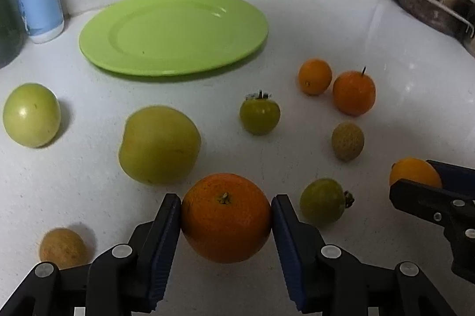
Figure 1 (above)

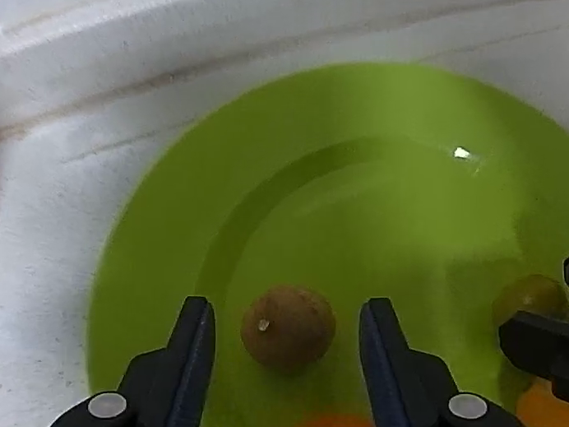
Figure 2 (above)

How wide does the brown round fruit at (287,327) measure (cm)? 2.8 cm
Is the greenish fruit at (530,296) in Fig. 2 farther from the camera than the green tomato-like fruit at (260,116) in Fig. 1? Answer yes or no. no
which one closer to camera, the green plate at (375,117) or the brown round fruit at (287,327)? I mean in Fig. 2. the brown round fruit
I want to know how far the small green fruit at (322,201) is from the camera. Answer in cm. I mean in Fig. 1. 14.4 cm
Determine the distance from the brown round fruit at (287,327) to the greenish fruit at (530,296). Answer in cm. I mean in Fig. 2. 8.2 cm
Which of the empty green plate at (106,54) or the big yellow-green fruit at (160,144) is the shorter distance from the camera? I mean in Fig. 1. the big yellow-green fruit
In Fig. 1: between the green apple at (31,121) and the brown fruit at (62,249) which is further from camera the green apple
